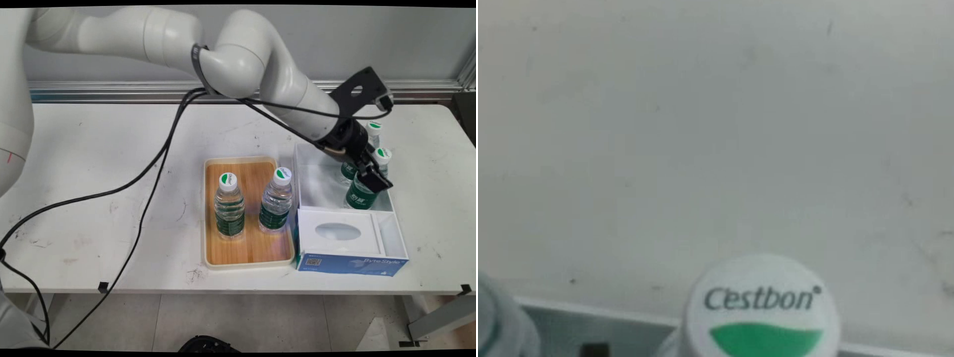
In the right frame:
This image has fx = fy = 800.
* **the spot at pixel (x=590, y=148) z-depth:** 15.8 inches
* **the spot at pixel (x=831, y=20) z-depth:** 18.1 inches
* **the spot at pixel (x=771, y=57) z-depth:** 17.4 inches
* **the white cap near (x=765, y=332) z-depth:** 7.0 inches
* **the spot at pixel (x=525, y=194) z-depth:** 15.1 inches
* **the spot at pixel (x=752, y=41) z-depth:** 17.6 inches
